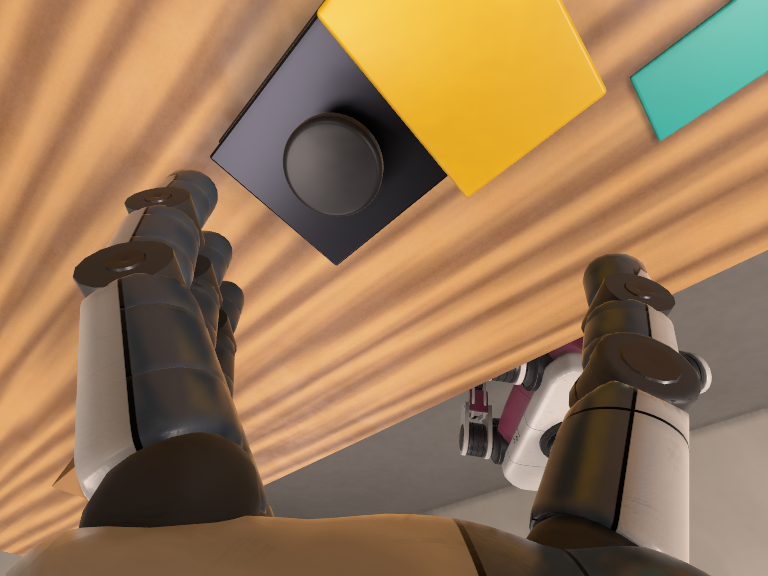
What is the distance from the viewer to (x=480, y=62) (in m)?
0.142

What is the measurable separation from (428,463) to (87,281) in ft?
7.360

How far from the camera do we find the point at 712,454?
5.302ft

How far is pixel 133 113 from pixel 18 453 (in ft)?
2.499

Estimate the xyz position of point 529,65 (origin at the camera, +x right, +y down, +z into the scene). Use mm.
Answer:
(58, -89, 141)

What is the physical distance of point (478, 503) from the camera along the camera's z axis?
2227 millimetres

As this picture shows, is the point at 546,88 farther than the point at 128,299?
Yes

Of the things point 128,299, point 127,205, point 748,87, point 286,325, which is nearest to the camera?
point 128,299

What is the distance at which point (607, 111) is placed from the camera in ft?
0.893

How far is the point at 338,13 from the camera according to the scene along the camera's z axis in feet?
0.441

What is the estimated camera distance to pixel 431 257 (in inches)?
14.16

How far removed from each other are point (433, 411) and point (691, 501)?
3.866 ft

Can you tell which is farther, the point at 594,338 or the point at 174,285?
the point at 594,338

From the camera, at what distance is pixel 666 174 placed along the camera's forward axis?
0.978 feet

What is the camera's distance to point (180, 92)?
280 mm

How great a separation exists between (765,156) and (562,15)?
11.26 inches

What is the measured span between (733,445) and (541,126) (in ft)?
7.243

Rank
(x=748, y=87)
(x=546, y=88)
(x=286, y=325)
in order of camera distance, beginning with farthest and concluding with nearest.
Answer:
(x=286, y=325)
(x=748, y=87)
(x=546, y=88)

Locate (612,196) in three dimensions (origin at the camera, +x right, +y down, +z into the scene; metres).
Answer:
(0.201, -0.080, 0.312)

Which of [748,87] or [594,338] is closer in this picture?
[594,338]

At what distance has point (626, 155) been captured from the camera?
291mm

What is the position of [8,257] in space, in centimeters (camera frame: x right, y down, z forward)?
(-41.0, -3.3, 38.8)

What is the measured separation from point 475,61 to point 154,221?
13.1 centimetres
